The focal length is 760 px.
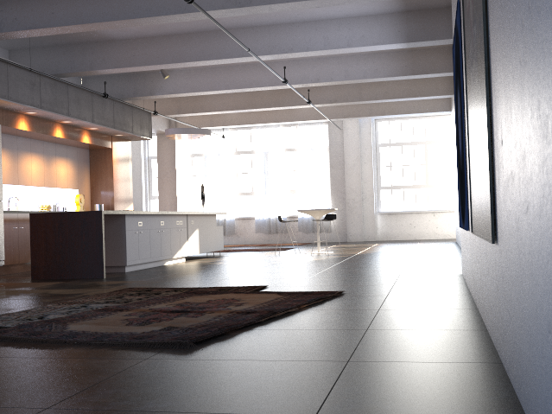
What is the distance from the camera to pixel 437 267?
10797 mm

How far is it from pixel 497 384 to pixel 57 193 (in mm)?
13560

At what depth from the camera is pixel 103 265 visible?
422 inches

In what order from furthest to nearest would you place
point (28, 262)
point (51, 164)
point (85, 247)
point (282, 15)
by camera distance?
point (51, 164), point (28, 262), point (282, 15), point (85, 247)

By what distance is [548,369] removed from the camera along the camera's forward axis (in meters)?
2.18

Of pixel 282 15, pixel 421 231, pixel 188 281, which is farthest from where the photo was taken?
pixel 421 231

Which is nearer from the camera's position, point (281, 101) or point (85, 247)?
point (85, 247)

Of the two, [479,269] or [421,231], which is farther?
[421,231]

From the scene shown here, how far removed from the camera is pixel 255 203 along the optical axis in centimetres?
2449

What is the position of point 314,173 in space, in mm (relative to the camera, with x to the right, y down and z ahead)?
(1186, -1059, 24120)

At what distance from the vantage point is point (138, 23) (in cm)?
1031

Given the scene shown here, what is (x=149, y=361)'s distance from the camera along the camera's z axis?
4077 millimetres

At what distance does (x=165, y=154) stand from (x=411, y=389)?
19.3 m

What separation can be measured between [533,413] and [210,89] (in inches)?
545

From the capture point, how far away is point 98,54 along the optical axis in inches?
522

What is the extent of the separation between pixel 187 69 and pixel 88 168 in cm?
311

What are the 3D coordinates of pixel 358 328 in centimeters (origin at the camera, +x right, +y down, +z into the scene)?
(54, 80, 508)

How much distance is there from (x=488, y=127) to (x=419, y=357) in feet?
4.01

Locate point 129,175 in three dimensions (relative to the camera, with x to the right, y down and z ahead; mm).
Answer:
(-3380, -715, 17459)

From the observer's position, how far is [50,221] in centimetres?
1089

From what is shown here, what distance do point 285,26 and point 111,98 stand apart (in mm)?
4406

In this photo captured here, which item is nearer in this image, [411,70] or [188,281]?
[188,281]

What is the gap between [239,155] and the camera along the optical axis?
80.8ft
